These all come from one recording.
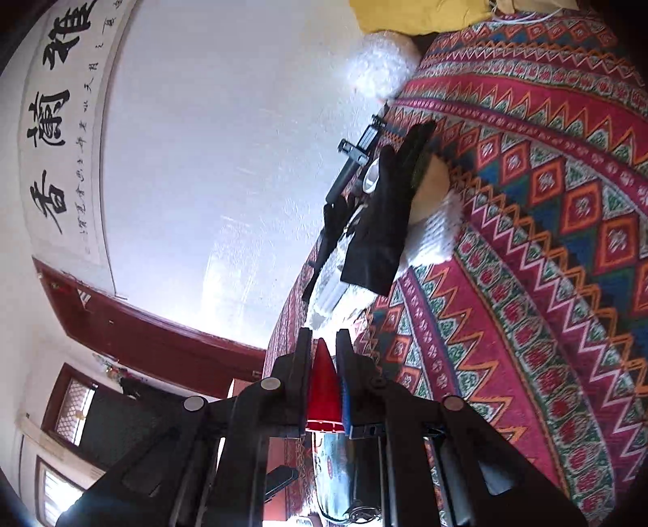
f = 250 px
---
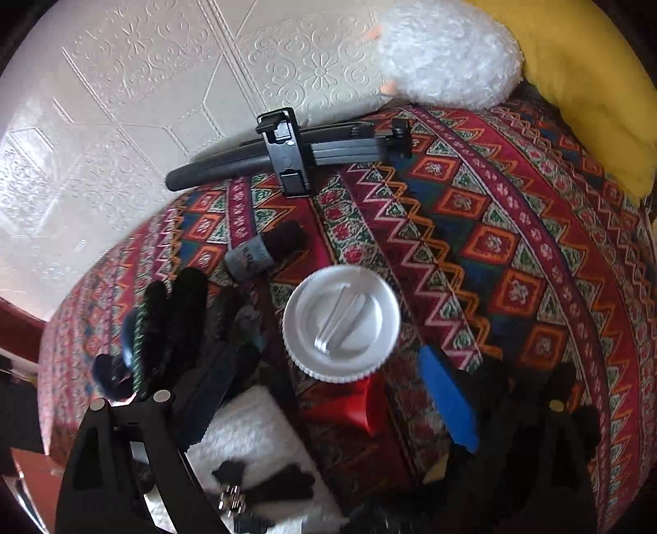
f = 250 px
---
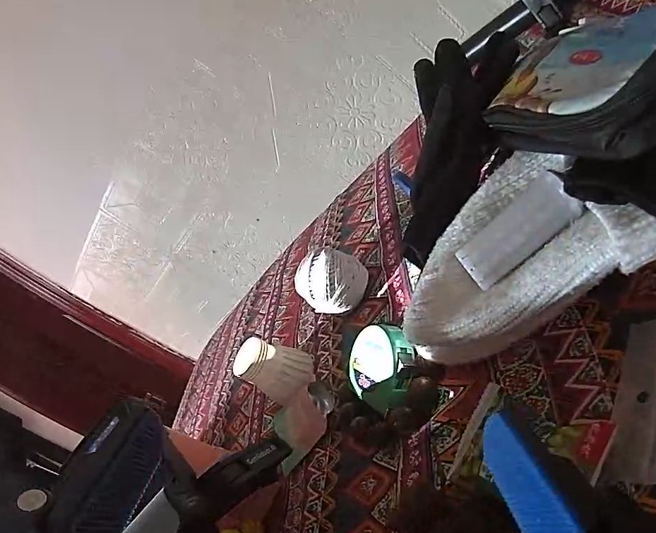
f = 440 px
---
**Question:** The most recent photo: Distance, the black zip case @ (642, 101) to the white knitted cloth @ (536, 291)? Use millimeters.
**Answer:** About 101 millimetres apart.

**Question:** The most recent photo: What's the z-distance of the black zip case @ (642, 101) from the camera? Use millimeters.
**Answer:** 120 millimetres from the camera.

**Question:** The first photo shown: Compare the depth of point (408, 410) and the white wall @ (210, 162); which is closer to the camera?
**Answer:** I'd say point (408, 410).

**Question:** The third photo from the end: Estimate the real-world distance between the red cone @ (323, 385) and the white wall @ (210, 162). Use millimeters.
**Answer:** Estimated: 711 millimetres.

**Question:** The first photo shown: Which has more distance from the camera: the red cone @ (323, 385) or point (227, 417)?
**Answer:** the red cone @ (323, 385)

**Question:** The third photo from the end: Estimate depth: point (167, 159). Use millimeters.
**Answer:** 602 millimetres, roughly.

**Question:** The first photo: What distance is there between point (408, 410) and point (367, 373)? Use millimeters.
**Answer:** Roughly 26 millimetres.

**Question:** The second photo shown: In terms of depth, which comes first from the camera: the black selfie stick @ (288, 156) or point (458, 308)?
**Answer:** Point (458, 308) is closer.

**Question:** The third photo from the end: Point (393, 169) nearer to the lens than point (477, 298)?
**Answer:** No

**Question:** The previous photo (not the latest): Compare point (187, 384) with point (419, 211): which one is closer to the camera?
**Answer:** It looks like point (187, 384) is nearer.

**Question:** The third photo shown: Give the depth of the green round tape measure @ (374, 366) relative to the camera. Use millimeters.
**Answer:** I'd estimate 292 millimetres.

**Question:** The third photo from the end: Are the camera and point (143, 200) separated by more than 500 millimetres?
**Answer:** Yes

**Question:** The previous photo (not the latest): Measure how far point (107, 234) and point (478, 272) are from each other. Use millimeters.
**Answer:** I'd say 466 millimetres.

